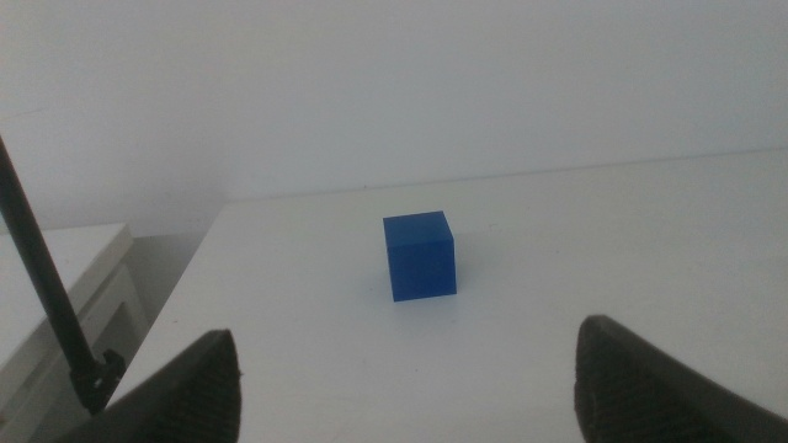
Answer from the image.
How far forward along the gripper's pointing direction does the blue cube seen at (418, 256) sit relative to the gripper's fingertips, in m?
0.281

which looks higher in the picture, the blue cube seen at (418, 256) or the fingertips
the blue cube seen at (418, 256)

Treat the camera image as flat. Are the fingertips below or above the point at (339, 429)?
above

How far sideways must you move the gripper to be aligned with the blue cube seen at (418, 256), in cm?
1.5 right

